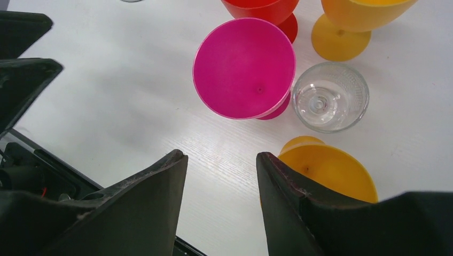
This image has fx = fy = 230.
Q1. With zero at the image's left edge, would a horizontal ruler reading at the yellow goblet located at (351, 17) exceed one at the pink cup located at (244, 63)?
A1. yes

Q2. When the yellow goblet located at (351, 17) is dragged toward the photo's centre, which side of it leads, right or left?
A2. left

